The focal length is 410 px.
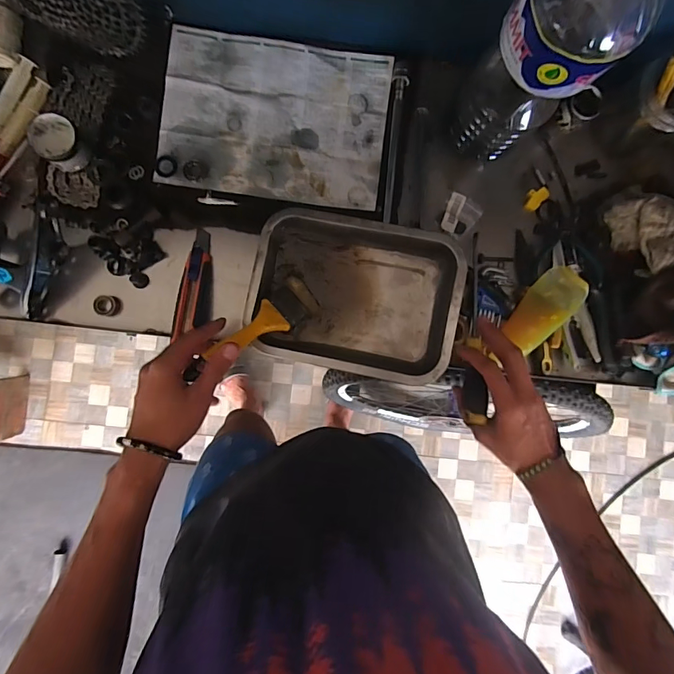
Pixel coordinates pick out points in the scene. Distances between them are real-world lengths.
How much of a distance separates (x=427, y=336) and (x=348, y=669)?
0.36 m

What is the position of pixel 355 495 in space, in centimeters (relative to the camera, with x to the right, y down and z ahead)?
(1.9, 16.0, 42.8)

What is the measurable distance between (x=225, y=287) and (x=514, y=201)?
422 millimetres

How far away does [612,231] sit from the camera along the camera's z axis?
1.829 ft

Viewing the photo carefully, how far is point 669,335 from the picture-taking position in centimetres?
51.8

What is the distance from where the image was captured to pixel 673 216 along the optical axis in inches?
19.30

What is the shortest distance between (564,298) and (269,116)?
46.6 cm

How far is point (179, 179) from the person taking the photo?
0.54 m

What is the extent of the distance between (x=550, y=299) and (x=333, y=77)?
41.5 centimetres

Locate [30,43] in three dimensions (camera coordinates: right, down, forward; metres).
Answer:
(-0.400, -0.383, 0.520)

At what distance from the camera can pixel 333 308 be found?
0.55m

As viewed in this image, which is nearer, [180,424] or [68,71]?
[180,424]

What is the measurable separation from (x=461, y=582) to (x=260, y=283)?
376 mm

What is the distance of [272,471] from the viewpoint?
1.578 ft

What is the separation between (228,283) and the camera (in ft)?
1.83

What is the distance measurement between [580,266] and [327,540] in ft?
1.59

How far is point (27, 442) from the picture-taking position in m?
1.42

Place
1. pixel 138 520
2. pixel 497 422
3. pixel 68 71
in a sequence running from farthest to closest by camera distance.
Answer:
pixel 68 71 → pixel 497 422 → pixel 138 520

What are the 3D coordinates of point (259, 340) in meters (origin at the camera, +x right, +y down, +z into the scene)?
(-0.097, 0.002, 0.517)

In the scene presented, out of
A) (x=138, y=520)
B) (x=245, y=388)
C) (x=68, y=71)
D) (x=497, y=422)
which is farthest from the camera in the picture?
(x=245, y=388)

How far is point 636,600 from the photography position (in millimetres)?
383

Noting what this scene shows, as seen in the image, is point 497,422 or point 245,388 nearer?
point 497,422

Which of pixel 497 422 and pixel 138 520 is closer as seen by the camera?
pixel 138 520
